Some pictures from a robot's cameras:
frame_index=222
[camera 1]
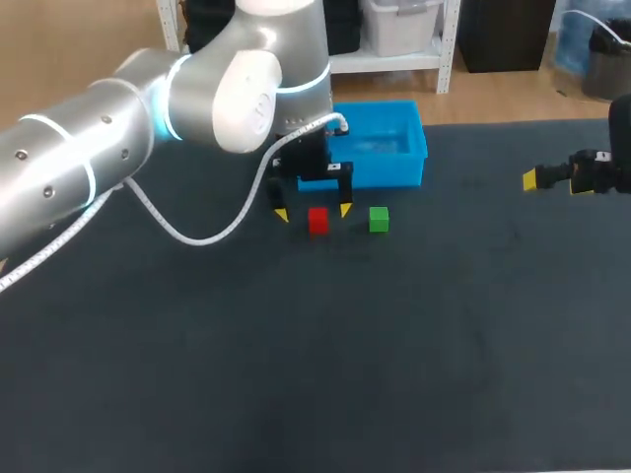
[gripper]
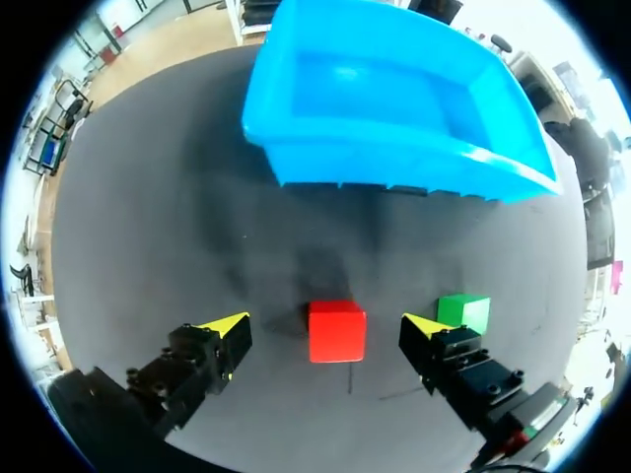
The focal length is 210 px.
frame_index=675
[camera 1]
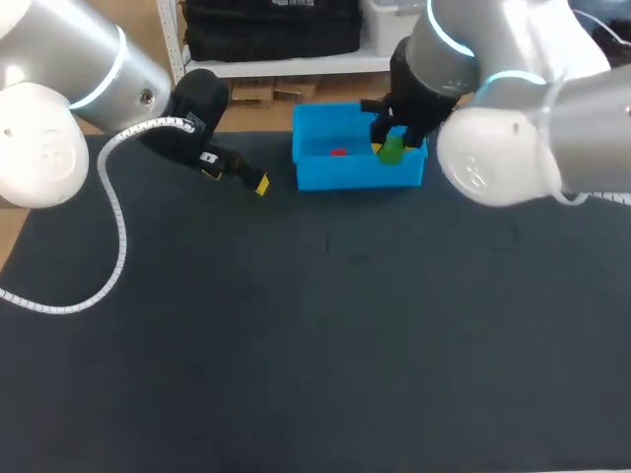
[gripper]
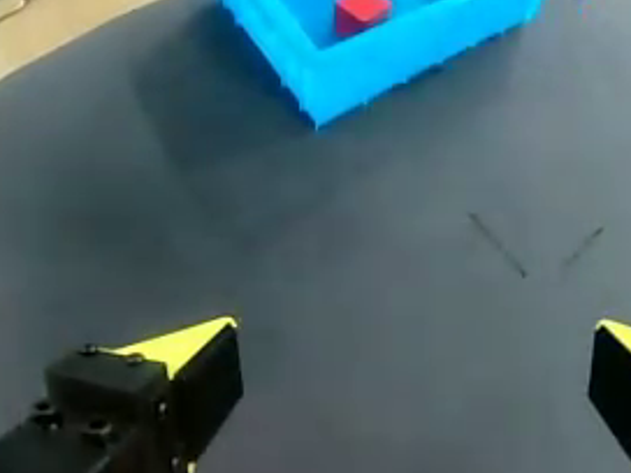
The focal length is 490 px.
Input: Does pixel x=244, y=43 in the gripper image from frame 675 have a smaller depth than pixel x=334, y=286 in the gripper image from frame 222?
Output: Nope
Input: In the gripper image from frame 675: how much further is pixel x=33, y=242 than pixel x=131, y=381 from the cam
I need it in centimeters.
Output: 20.3 centimeters
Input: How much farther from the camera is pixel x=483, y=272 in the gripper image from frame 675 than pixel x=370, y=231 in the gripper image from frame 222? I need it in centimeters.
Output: 13.9 centimeters
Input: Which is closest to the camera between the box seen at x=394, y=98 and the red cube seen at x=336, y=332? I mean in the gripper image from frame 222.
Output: The red cube
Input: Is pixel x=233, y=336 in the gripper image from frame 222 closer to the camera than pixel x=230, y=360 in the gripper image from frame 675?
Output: Yep
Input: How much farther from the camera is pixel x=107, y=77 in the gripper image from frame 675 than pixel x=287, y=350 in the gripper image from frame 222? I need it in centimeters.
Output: 20.9 centimeters
